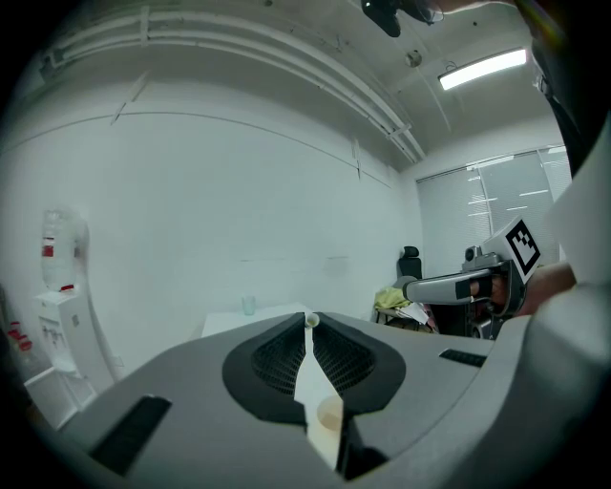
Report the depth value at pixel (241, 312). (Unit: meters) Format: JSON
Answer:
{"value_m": 0.74}
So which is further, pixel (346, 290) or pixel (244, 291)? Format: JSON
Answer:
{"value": "pixel (346, 290)"}
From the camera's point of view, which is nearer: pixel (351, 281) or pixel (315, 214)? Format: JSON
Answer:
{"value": "pixel (315, 214)"}
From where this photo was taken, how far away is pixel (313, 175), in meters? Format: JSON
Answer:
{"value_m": 1.21}
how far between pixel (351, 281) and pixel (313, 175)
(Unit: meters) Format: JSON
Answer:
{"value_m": 1.08}
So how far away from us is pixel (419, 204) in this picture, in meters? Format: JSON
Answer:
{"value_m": 2.07}
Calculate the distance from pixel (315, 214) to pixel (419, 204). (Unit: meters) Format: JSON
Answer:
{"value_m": 2.12}
